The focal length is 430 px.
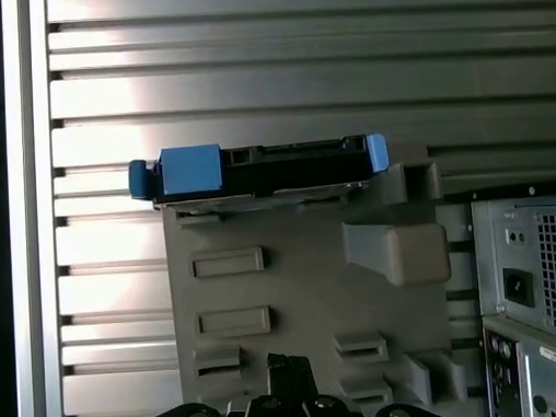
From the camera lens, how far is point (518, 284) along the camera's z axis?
1.049 feet

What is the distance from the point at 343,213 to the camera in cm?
34.7

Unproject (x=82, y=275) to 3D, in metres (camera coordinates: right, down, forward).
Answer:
(-0.157, 0.054, 0.342)

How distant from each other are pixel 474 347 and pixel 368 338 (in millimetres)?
97

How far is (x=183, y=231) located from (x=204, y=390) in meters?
0.125

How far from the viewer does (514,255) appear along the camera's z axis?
0.323 m

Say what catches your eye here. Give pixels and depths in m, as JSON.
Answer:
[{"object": "disk", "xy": [257, 168], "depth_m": 0.197}]

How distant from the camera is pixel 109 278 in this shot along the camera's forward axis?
1.123 feet

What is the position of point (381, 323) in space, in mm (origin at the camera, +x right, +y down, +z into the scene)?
(82, 91, 348)

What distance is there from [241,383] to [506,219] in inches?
9.38

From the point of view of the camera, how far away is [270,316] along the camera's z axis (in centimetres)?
34.1

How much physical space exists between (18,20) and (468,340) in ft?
1.483

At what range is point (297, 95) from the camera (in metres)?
0.353

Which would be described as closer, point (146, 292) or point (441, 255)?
point (441, 255)

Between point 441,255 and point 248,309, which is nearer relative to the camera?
point 441,255

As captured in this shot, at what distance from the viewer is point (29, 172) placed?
0.341 m

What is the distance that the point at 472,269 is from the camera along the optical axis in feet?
1.176

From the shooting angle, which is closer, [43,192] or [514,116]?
[43,192]
